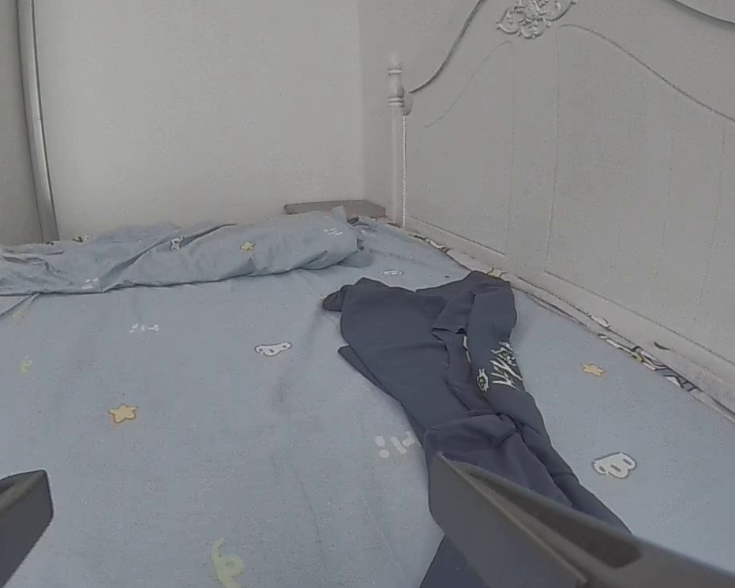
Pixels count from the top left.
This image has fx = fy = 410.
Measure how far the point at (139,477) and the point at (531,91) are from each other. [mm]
924
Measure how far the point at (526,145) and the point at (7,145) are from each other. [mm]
1824
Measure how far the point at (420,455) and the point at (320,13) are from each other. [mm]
1938
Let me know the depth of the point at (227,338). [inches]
24.0
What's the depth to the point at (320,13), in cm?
167.3
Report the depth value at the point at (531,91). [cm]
79.2
